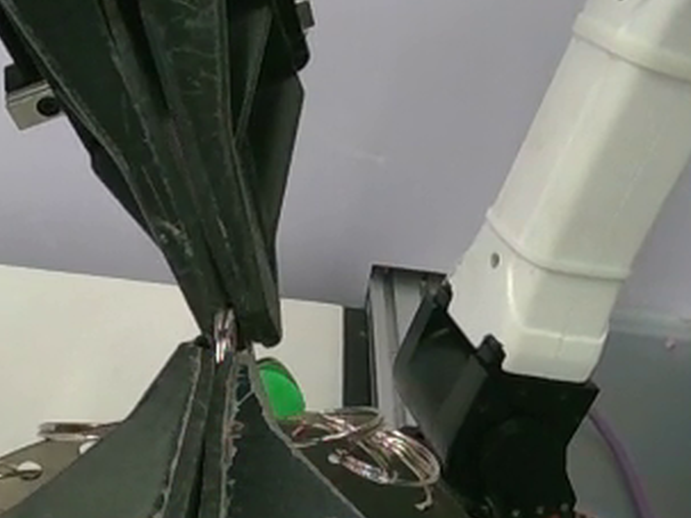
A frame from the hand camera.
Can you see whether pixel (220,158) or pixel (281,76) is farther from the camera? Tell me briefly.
Of the two, pixel (220,158) and pixel (281,76), the farther is pixel (281,76).
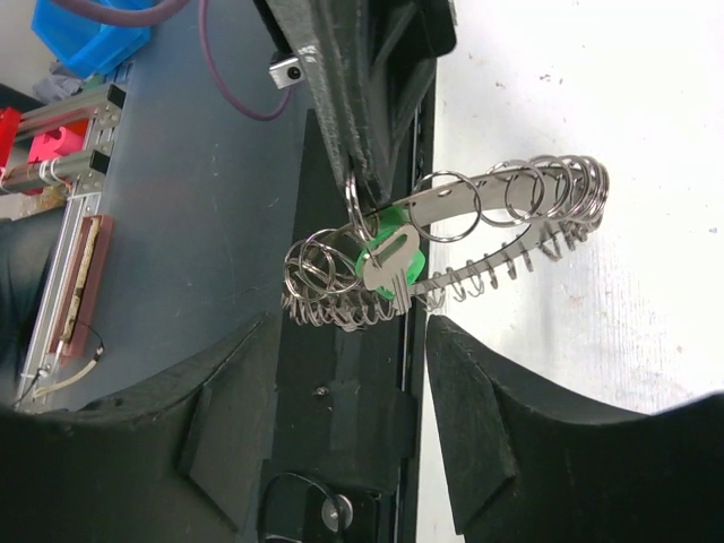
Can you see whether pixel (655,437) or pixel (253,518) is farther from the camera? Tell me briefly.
Of the two, pixel (655,437) and pixel (253,518), the farther is pixel (253,518).
